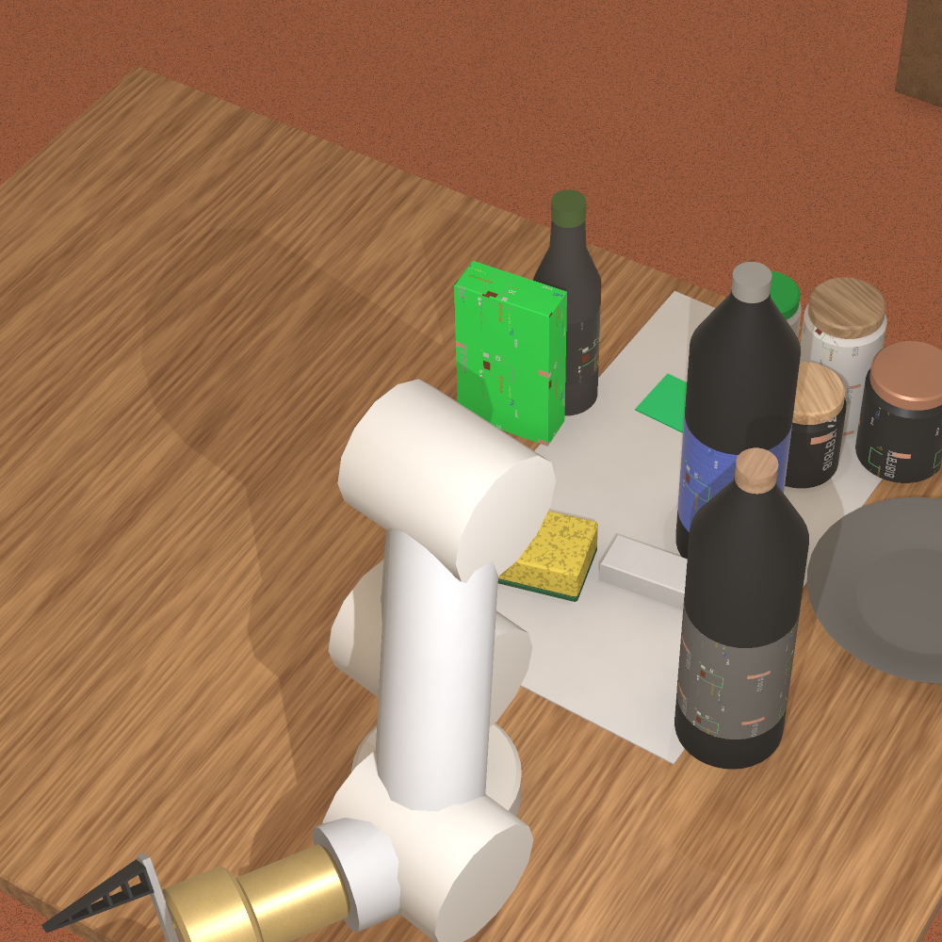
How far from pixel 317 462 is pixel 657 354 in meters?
0.339

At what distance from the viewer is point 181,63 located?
395.2 centimetres

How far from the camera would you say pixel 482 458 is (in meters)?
1.548

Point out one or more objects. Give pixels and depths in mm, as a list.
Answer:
- jar (902, 414): 1995 mm
- box (511, 351): 2033 mm

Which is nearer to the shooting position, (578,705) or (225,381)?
(578,705)

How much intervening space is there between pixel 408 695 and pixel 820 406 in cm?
57.0

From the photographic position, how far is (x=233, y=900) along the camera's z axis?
1557 mm

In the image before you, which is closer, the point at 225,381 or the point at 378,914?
the point at 378,914

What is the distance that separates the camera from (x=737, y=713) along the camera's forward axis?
70.95 inches

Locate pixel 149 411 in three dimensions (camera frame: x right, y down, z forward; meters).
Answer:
(-0.295, -0.055, 2.139)

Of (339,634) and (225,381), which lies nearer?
(339,634)

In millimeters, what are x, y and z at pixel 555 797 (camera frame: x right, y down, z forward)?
(67, 258, 1843)

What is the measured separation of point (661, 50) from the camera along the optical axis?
3.955 m

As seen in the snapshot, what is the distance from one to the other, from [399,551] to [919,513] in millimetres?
617

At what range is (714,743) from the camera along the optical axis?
6.026ft

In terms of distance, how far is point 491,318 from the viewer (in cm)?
201.6

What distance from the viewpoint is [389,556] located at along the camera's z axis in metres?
1.593

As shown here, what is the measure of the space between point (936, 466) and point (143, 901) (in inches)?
31.02
